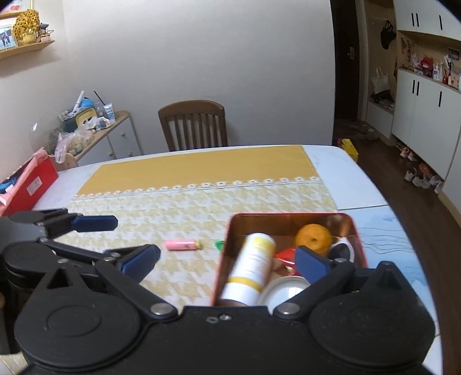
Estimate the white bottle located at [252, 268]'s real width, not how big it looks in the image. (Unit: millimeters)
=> 45mm
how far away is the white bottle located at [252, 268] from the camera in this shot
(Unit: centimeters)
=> 24.7cm
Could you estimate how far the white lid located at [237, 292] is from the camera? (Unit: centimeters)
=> 22.5cm
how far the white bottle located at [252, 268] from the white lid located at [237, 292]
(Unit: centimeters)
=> 3.5cm
